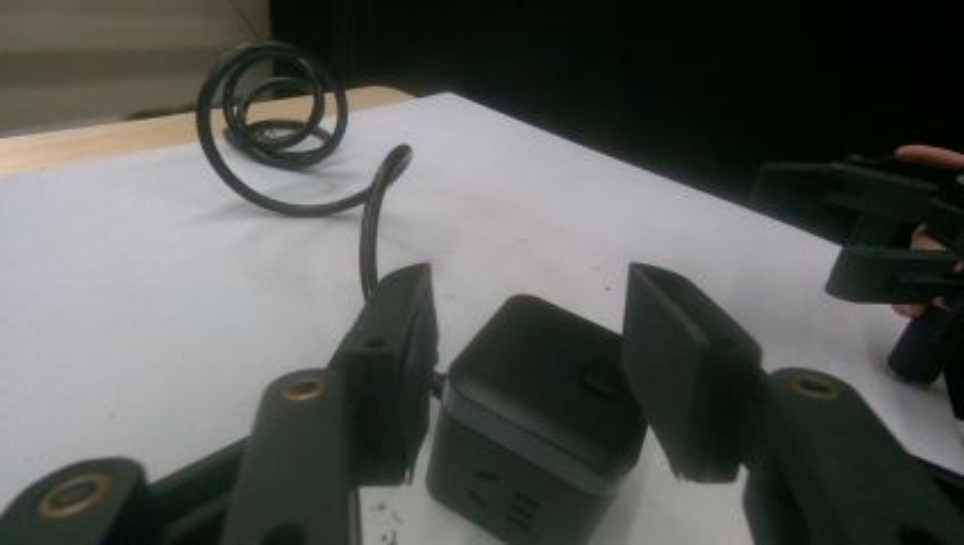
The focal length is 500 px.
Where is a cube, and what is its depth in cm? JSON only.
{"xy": [535, 398], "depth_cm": 14.3}
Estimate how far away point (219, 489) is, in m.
0.06
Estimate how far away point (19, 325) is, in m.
0.20
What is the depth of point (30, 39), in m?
1.09
